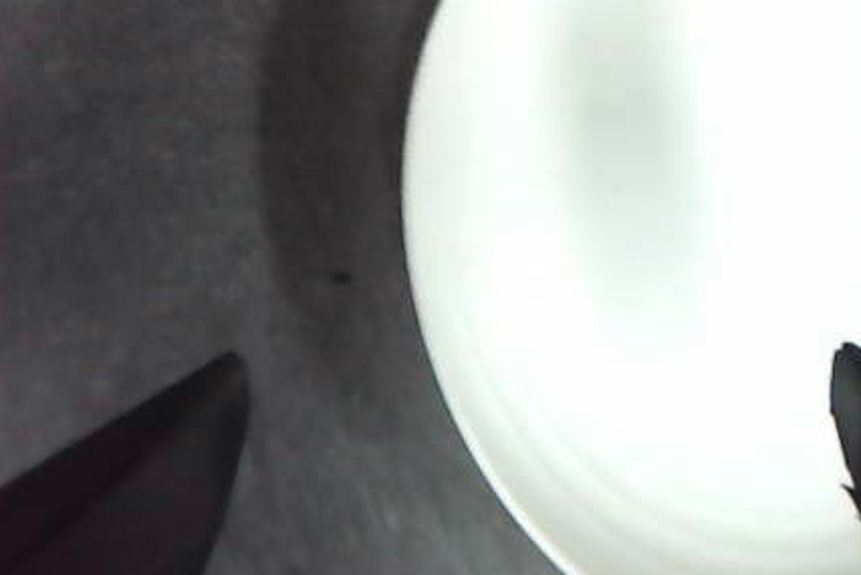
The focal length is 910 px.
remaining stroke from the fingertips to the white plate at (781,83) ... 128 mm.
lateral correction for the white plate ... Right.
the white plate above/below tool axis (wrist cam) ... Up: 4 mm.
